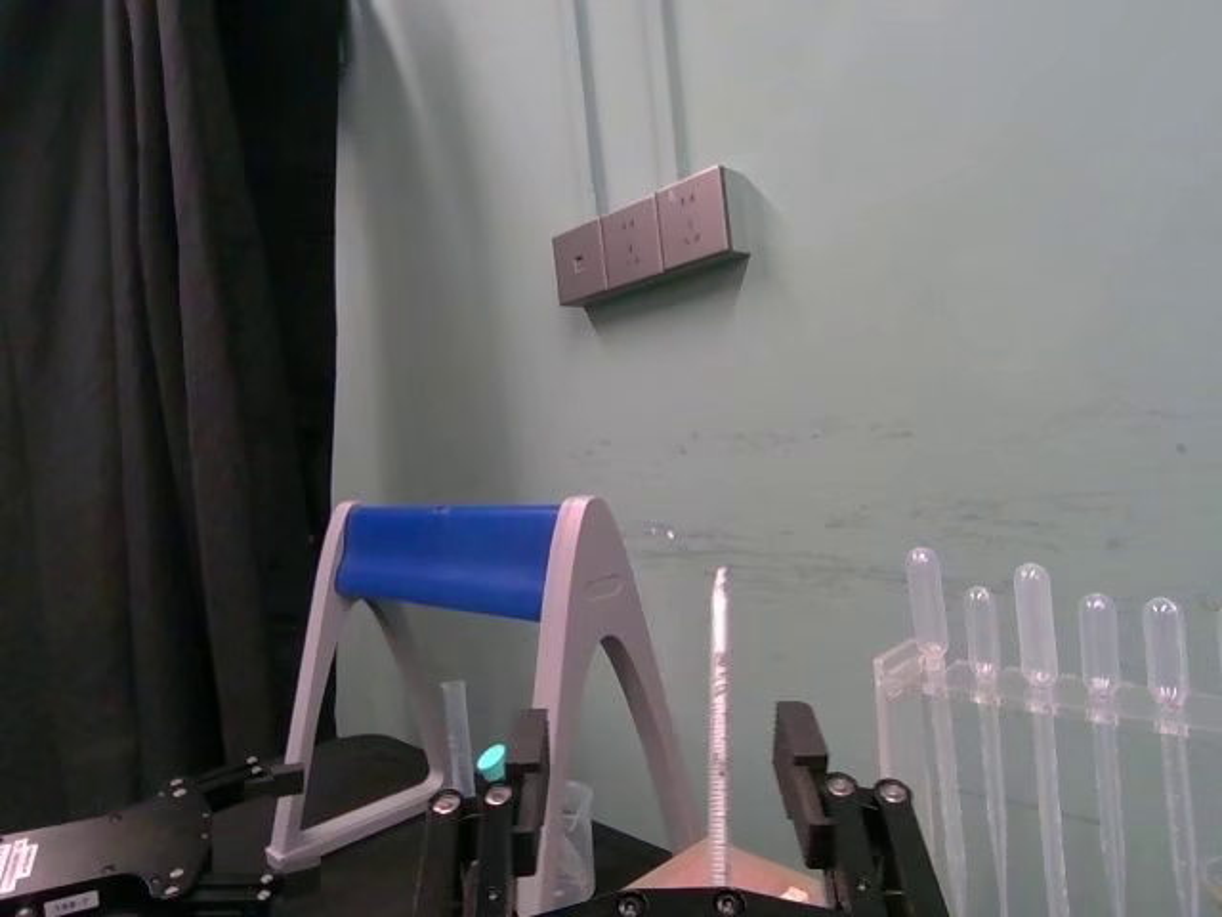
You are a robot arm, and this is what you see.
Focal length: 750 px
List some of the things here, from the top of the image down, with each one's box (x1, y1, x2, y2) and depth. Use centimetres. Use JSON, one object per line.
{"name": "black curtain", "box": [0, 0, 342, 829], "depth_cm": 95.1}
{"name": "blue and white stand", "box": [267, 497, 701, 915], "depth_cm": 41.8}
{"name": "glass stirring rod", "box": [905, 546, 968, 917], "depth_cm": 35.0}
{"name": "clear test tube rack", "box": [873, 548, 1222, 917], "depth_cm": 31.1}
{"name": "glass stirring rod", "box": [1014, 564, 1069, 917], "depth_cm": 32.3}
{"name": "glass stirring rod", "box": [964, 586, 1008, 917], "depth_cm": 34.3}
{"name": "glass stirring rod", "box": [1079, 594, 1127, 917], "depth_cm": 30.8}
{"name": "glass stirring rod", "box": [1142, 598, 1199, 917], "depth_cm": 29.1}
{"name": "clear plastic cup", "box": [554, 781, 596, 907], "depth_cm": 49.9}

